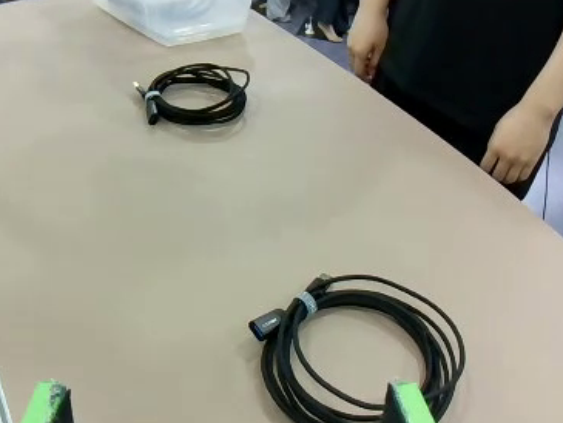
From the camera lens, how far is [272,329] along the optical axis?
42.1 cm

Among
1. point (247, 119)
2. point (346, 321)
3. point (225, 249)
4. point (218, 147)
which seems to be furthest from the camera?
point (247, 119)

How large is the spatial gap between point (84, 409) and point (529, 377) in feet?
1.206

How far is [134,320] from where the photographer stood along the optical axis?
1.416 feet

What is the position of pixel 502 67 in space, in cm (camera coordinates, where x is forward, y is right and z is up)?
(78.5, 33.7, 22.0)

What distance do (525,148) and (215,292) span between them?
487 millimetres

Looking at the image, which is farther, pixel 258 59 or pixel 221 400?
pixel 258 59

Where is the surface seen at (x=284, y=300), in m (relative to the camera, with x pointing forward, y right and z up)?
(0.472, 0.003, -0.075)

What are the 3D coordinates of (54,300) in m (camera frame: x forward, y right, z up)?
(0.434, -0.188, -0.073)

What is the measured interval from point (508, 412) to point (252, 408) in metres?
0.210

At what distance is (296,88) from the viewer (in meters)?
0.794

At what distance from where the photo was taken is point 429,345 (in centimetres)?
43.9

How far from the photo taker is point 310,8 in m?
3.857

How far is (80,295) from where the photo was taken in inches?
17.40

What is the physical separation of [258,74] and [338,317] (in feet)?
1.517

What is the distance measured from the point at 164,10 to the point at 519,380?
0.701 metres

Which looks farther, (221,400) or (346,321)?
(346,321)

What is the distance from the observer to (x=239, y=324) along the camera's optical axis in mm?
444

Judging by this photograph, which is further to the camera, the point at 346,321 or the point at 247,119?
the point at 247,119

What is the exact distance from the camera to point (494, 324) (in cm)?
48.3

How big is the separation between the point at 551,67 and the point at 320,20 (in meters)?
3.055

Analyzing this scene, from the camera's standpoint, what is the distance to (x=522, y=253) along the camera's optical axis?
571 millimetres

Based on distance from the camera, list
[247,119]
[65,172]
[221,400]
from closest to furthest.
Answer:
1. [221,400]
2. [65,172]
3. [247,119]
